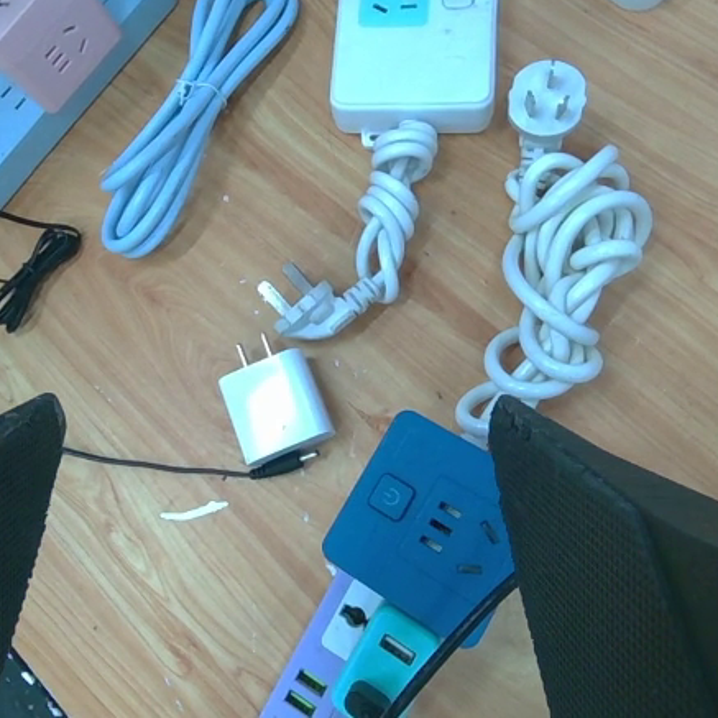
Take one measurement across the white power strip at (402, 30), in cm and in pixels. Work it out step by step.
Real span ≈ 7.8 cm
Opposite edges: (338, 28), (497, 34)
Span in the image = √((497 - 338)² + (34 - 28)²) = 159 px
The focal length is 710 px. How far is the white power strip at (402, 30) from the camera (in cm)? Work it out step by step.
Depth = focal length · real span / span in the image = 710 · 7.8 / 159 = 34.8 cm
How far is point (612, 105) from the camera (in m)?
0.349
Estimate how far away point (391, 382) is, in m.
0.339
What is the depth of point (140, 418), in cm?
35.9
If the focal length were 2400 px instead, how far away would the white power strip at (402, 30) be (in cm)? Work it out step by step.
Depth = focal length · real span / span in the image = 2400 · 7.8 / 159 = 117.7 cm
